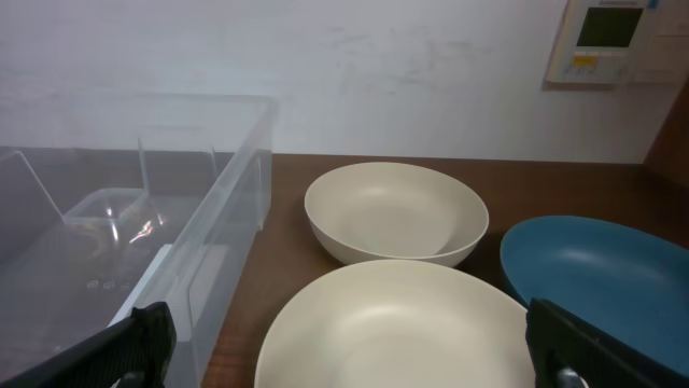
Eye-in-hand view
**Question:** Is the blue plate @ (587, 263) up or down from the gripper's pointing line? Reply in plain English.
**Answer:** Move the gripper down.

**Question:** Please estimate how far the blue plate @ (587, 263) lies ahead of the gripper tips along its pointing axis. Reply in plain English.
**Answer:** That'd be 9.4 inches.

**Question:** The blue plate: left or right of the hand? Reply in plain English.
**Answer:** From what I can see, right.

